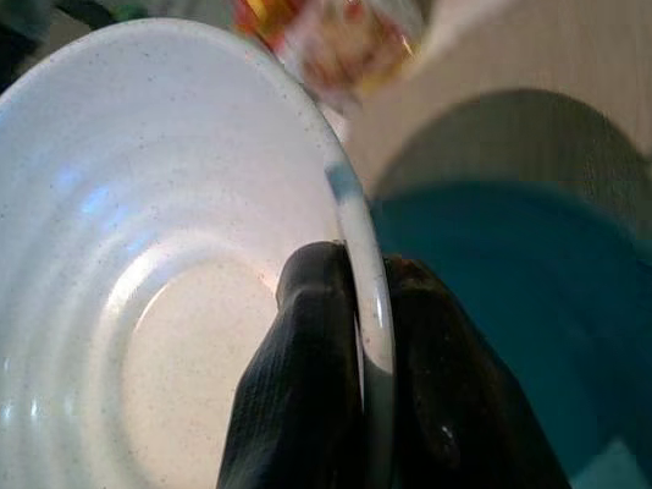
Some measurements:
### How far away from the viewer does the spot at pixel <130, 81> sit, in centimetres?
13

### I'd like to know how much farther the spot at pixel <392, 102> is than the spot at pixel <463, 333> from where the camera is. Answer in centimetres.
28

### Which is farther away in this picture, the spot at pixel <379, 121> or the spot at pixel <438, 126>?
spot at pixel <379, 121>

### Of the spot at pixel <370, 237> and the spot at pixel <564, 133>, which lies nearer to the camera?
spot at pixel <370, 237>

